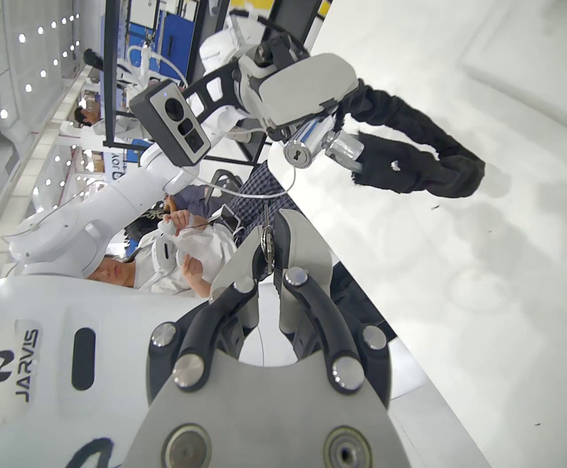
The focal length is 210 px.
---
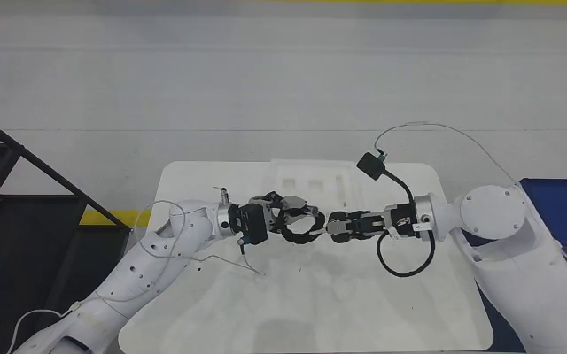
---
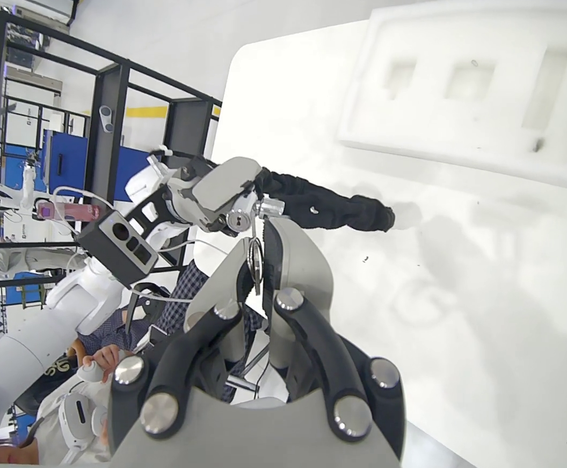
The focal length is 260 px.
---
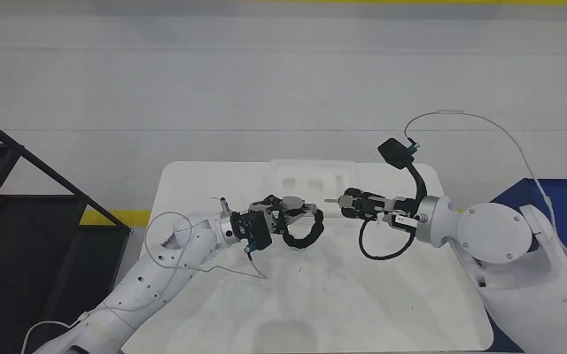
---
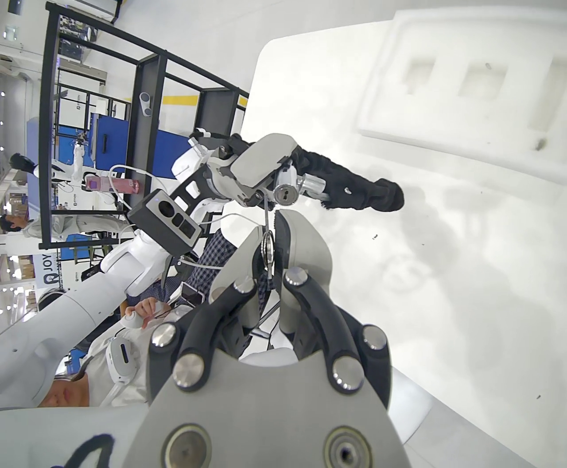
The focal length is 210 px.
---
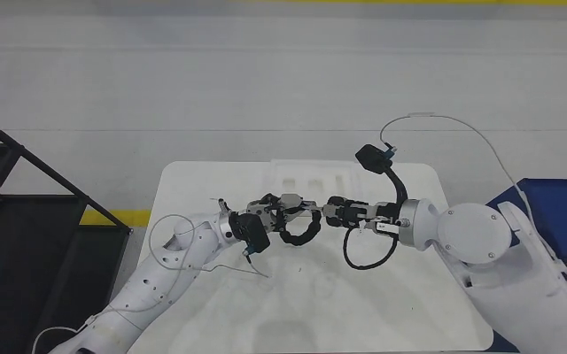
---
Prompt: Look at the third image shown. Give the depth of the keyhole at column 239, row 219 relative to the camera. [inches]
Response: 7.7

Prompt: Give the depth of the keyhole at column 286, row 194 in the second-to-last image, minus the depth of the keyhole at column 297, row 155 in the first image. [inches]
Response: 1.3

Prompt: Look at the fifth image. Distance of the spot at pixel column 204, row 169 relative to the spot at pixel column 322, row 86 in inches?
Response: 14.3

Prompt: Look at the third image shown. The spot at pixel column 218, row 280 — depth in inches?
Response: 4.0

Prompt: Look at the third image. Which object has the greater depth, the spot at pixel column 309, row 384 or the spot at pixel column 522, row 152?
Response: spot at pixel column 522, row 152

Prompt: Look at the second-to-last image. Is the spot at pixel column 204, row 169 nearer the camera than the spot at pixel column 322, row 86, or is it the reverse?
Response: spot at pixel column 204, row 169

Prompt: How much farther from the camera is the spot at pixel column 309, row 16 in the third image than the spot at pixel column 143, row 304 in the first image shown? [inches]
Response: 33.9

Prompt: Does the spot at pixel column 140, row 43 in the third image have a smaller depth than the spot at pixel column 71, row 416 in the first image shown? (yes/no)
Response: No

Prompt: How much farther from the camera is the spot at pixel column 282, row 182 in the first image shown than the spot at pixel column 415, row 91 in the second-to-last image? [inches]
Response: 12.9

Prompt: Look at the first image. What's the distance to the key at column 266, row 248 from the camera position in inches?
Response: 4.4

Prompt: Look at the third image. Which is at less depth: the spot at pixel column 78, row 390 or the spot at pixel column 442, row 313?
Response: spot at pixel column 442, row 313

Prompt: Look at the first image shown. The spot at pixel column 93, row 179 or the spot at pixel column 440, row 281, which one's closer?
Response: spot at pixel column 440, row 281

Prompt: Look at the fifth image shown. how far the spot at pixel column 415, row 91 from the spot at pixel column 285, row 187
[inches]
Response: 13.0

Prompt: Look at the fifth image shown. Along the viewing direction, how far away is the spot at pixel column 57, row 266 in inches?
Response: 152.6

